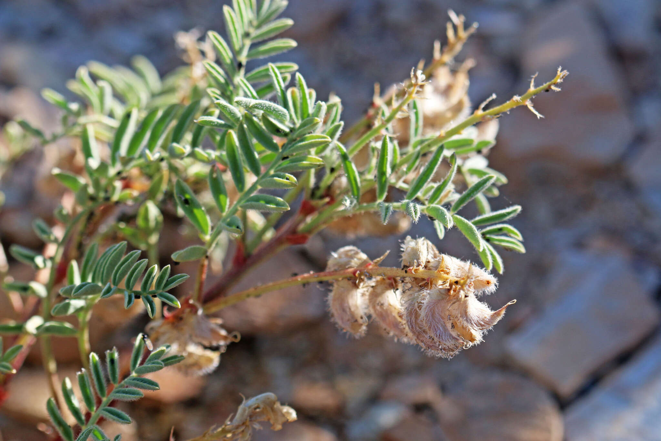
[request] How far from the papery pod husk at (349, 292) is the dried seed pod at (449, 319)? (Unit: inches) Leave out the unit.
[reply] 0.7
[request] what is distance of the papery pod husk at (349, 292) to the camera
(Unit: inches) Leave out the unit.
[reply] 4.8
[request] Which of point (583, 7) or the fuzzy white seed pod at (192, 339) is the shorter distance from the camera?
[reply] fuzzy white seed pod at (192, 339)
